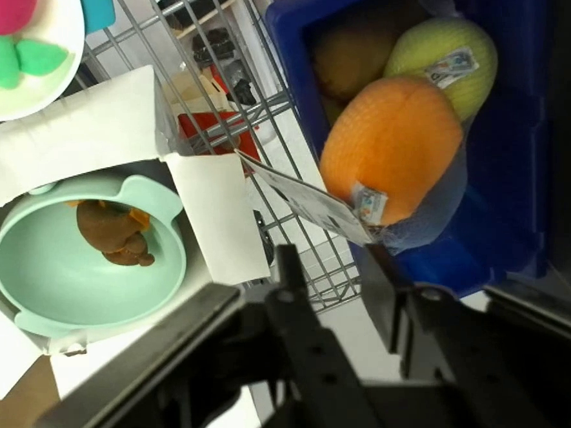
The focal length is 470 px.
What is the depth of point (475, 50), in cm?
25.0
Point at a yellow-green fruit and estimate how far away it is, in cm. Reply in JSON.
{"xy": [454, 44], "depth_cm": 25.0}
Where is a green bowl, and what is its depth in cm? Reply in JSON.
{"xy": [66, 292], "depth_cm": 33.9}
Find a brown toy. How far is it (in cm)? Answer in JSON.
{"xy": [108, 231], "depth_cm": 29.8}
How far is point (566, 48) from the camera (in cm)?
24.3
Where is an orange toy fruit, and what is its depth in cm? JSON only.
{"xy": [390, 150], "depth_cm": 22.1}
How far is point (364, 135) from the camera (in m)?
0.223
